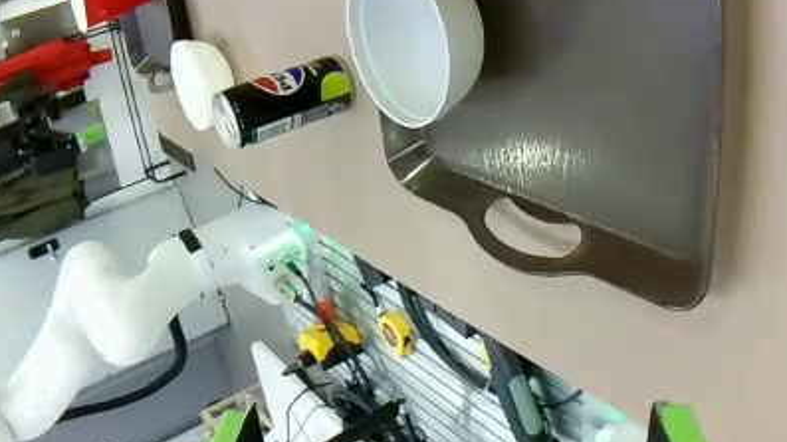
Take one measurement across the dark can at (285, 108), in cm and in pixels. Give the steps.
Physical size ~ 4.9 cm
Edges: (274, 75), (292, 129)
Size in the image = sqrt((292 - 274)**2 + (129 - 75)**2) = 57 px
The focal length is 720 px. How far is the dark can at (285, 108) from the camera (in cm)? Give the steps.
Distance from the camera = focal length * physical size / size in the image = 720 * 4.9 / 57 = 61.9 cm
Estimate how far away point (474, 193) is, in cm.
51.2
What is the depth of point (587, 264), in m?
0.426
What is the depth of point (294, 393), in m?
1.283
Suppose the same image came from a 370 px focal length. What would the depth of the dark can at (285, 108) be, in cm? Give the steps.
Distance from the camera = focal length * physical size / size in the image = 370 * 4.9 / 57 = 31.8 cm
